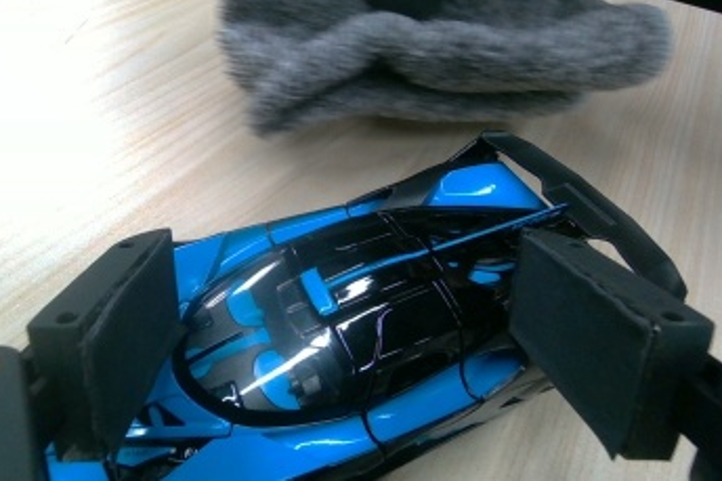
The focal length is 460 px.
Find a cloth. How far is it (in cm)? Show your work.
Location: (443, 49)
Edges: (225, 56), (668, 56)
Span in the image = 668 - 225 = 443 px
Actual span ≈ 15.3 cm
Distance = focal length × actual span / span in the image = 460 × 15.3 / 443 = 15.9 cm
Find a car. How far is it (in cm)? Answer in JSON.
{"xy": [328, 335], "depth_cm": 9.7}
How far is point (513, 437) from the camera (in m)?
0.115
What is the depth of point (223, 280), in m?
0.110
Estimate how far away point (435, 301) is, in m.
0.101
